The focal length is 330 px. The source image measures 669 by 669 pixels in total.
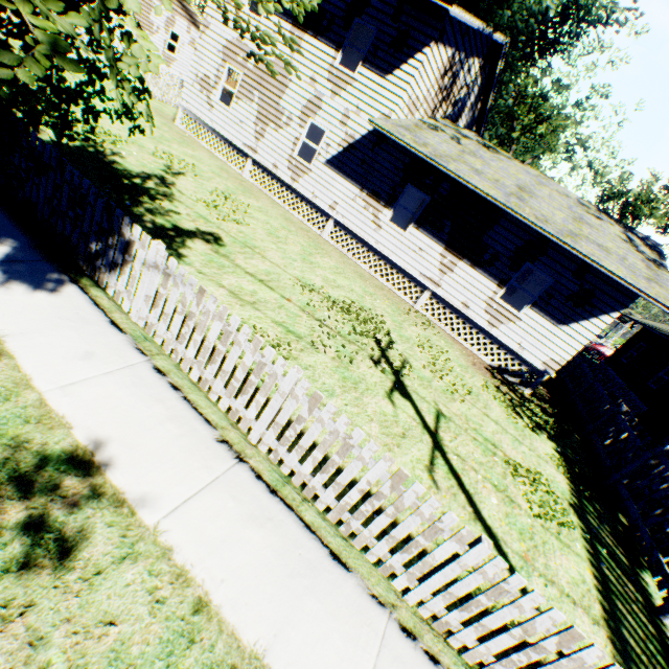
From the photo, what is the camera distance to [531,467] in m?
7.81

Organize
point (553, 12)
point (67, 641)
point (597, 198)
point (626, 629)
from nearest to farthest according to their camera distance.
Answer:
point (67, 641) → point (626, 629) → point (553, 12) → point (597, 198)

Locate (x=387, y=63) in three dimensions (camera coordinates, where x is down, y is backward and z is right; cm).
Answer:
(-960, -1184, 187)

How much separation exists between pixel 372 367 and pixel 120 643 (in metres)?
5.95

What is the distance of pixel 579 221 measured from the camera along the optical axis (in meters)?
11.6

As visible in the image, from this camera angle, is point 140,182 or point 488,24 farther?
point 488,24

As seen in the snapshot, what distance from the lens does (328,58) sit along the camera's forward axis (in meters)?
12.7

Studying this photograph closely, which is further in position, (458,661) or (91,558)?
(458,661)

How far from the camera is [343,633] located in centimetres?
305

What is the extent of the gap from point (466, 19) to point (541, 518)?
565 inches

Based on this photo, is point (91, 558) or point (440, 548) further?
point (440, 548)

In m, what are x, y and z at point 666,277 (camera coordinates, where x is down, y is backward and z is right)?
(-1.81, -10.62, 10.54)

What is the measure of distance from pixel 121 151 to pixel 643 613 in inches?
635

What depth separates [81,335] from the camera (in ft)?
13.4

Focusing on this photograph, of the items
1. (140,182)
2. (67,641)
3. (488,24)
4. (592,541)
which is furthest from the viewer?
(488,24)

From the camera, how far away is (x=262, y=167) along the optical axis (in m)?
15.1

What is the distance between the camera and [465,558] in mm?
3244

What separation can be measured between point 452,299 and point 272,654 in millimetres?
11660

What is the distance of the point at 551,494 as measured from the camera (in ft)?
23.7

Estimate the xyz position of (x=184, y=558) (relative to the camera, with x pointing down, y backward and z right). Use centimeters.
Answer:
(193, -287, -129)

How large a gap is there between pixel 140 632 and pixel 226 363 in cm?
250

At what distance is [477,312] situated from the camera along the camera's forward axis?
12.2 m

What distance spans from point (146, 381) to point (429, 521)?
11.7 feet
